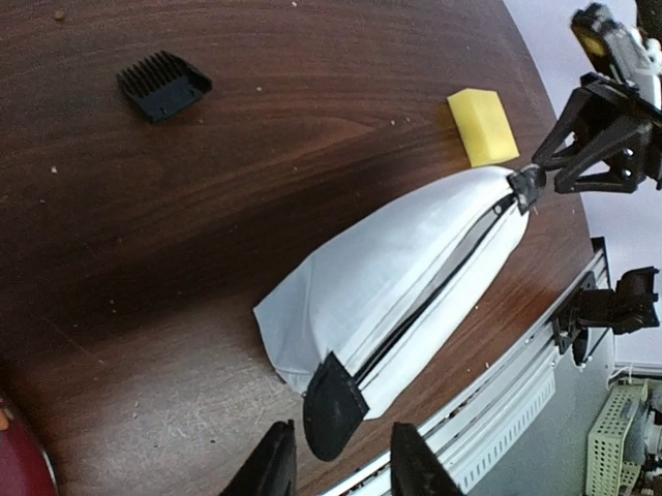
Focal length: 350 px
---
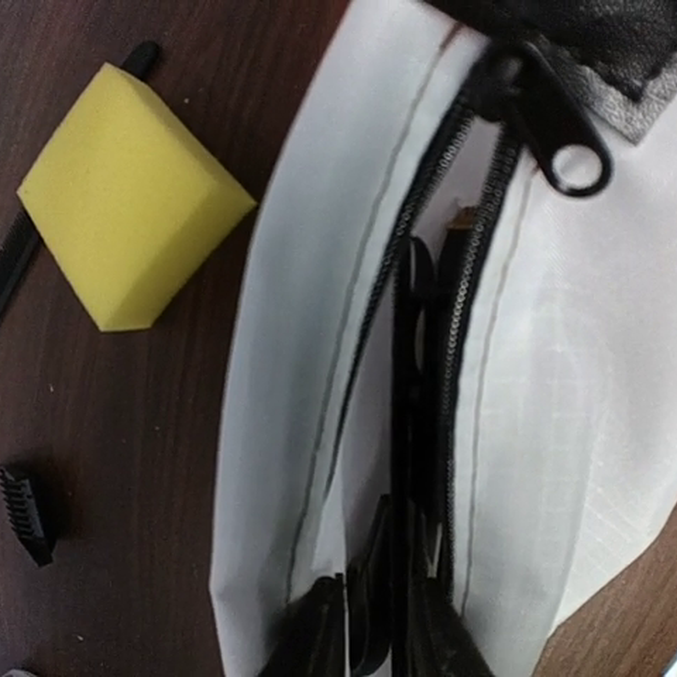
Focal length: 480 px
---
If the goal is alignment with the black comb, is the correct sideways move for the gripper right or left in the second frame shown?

left

